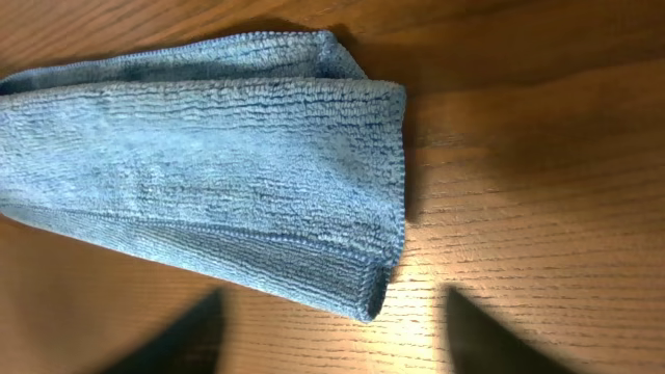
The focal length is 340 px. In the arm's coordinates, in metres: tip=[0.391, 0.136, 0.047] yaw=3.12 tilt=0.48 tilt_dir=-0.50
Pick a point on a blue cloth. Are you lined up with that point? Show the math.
Blue cloth: pixel (202, 155)
Going straight down, the gripper lands at: (378, 249)
Offset right in the picture ≈ -0.088 m
Offset up in the picture ≈ 0.034 m
Picture right, in the arm's axes = (cos(yaw), sin(yaw)) = (cos(3.12), sin(3.12)) = (-1.000, 0.022)
Picture up, in the arm's axes = (-sin(yaw), cos(yaw)) = (-0.022, -1.000)
Move = offset right × picture right + offset up × picture up = -0.088 × (-1.000, 0.022) + 0.034 × (-0.022, -1.000) = (0.087, -0.036) m
New position = tip + move = (0.391, 0.136) + (0.087, -0.036) = (0.478, 0.100) m
Length of the move = √(0.087² + (-0.036)²) = 0.094 m
Lined up (within 0.02 m)? 0.094 ≥ 0.02, so no
